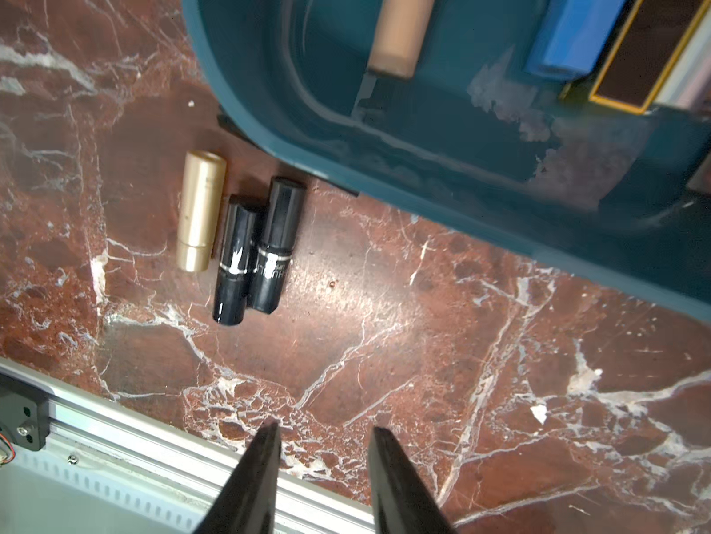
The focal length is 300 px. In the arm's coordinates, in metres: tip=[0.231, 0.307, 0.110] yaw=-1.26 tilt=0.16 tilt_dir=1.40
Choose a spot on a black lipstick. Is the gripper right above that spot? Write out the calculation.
Black lipstick: at (277, 240)
Where the gripper would land: (349, 288)
Error right in the image: about -0.040 m
Error up in the image: about 0.034 m
Image right, in the arm's axes = (cos(yaw), sin(yaw)) = (cos(-1.26), sin(-1.26)) = (0.306, -0.952)
Image up, in the arm's axes = (-sin(yaw), cos(yaw)) = (0.952, 0.306)
Move = error right * image right + error up * image up = -0.040 * (0.306, -0.952) + 0.034 * (0.952, 0.306) = (0.020, 0.048) m
Goal = tip + move = (0.231, 0.307) + (0.020, 0.048) = (0.251, 0.355) m
Length of the move = sqrt(0.020^2 + 0.048^2) = 0.052 m
Lined up (within 0.02 m)? 0.052 >= 0.02, so no
